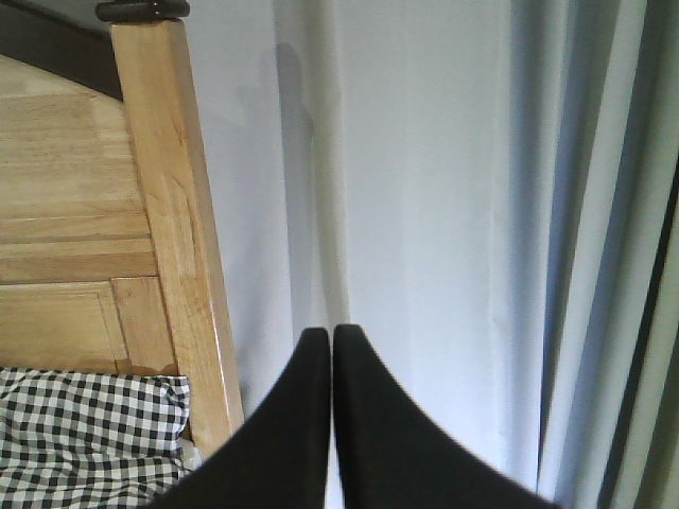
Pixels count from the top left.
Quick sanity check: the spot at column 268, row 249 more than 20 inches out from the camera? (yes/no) Yes
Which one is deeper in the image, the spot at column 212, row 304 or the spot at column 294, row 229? spot at column 294, row 229
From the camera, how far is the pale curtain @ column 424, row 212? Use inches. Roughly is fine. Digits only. 28
